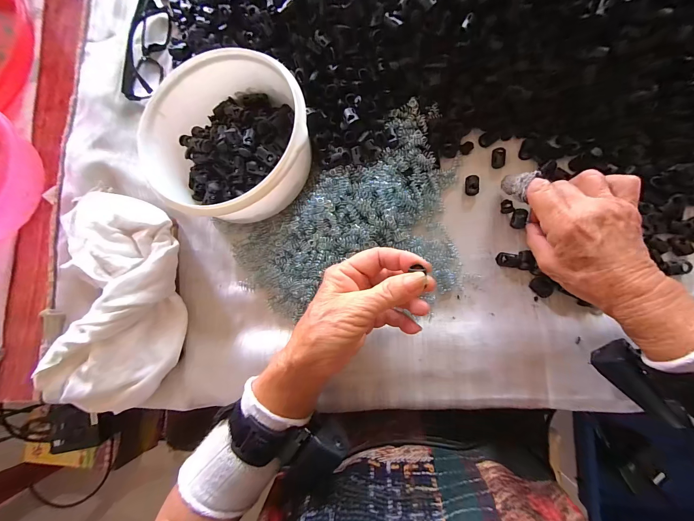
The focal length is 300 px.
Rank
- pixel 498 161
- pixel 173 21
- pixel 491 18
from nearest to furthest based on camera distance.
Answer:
pixel 491 18 < pixel 498 161 < pixel 173 21

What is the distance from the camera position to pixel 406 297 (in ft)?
0.732

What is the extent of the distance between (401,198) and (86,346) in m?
0.344

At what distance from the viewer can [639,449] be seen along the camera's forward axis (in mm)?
462

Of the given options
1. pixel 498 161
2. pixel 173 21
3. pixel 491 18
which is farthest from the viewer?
pixel 173 21

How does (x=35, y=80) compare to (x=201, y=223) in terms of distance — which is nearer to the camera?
(x=201, y=223)

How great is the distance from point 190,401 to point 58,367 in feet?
0.414

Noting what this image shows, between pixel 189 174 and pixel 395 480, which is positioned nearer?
pixel 395 480

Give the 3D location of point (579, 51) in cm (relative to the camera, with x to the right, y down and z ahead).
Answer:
(21.6, -19.5, 27.6)

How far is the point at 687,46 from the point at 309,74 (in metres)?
0.339

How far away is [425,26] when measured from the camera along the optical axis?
0.275 meters

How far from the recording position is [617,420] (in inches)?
18.81

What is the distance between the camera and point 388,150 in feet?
0.984

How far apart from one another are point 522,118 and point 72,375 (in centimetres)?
52.0

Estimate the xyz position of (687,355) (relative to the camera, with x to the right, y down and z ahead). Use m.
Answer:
(0.231, 0.065, 0.202)

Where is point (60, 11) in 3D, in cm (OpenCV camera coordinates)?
(-41.0, -35.7, 42.5)

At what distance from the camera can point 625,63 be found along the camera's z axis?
273 millimetres

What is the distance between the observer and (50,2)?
42.8cm

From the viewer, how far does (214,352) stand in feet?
1.075

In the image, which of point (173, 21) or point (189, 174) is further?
point (173, 21)

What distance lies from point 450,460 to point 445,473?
0.015m

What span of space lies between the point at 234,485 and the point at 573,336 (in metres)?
0.330

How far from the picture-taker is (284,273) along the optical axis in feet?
1.030
